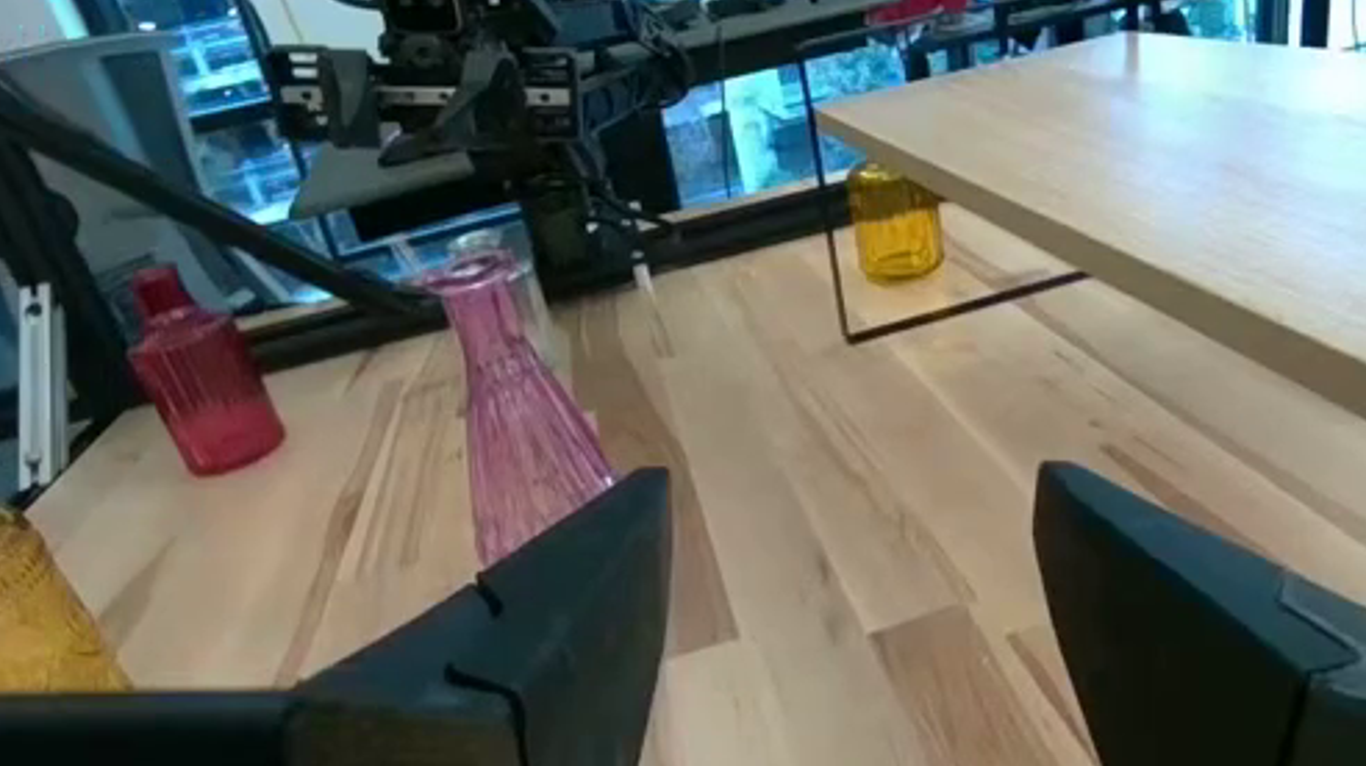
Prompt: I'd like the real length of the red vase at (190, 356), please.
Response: 12.9 cm

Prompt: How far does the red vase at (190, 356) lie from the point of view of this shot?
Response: 53.1 cm

